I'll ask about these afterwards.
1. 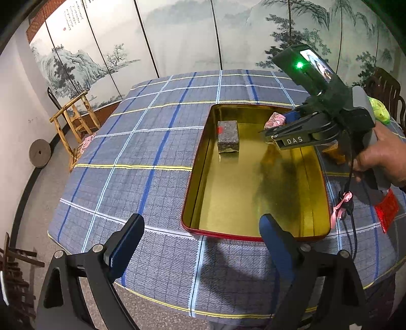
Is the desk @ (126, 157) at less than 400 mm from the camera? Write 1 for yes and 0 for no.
1
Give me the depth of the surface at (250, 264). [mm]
164 mm.
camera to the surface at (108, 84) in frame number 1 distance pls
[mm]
1118 mm.
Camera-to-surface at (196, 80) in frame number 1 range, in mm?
496 mm.
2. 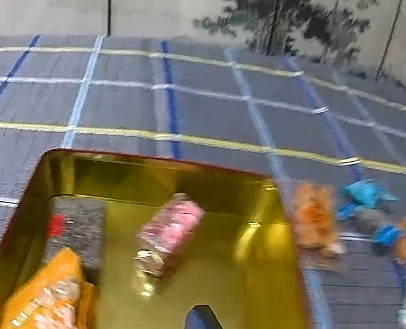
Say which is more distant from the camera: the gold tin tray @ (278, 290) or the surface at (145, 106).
The surface at (145, 106).
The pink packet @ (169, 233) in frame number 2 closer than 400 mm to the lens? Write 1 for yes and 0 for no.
1
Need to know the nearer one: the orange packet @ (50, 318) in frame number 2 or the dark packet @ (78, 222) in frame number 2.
The orange packet.
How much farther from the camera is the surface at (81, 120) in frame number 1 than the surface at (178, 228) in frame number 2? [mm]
670 mm.
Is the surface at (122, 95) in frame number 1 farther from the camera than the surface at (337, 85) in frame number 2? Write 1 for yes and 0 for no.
1
